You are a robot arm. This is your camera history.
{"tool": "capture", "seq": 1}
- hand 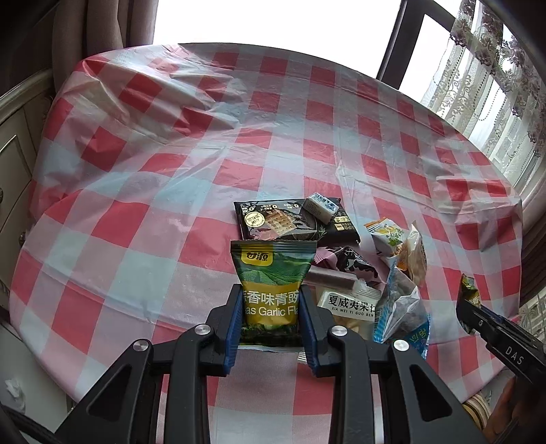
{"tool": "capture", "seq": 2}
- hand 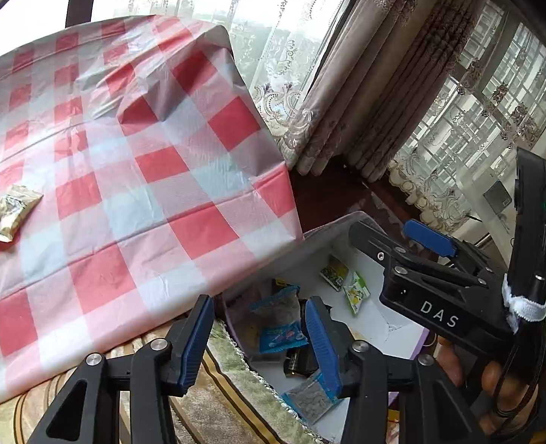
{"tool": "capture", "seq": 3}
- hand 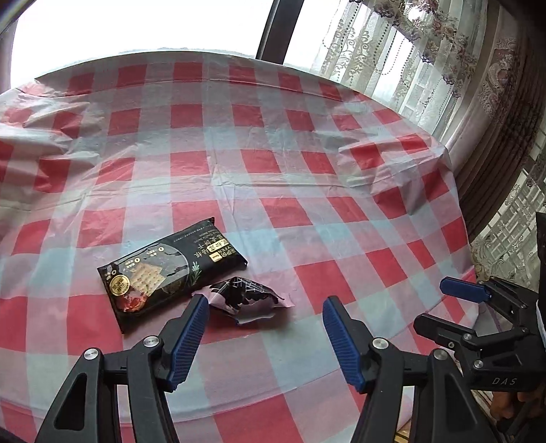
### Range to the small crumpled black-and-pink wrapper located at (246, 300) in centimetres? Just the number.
16.6

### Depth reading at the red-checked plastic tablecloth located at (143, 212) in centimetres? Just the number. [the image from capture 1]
19.8

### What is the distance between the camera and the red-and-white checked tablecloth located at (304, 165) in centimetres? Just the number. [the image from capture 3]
37.7

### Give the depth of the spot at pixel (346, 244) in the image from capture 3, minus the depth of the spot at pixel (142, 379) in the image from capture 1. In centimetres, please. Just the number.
22.7

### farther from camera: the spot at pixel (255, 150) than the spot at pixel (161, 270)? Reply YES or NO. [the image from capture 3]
YES

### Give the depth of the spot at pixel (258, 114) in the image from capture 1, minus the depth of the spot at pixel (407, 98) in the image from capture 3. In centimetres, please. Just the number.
-32.9

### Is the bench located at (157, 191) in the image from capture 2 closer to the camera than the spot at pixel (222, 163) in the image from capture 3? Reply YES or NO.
YES

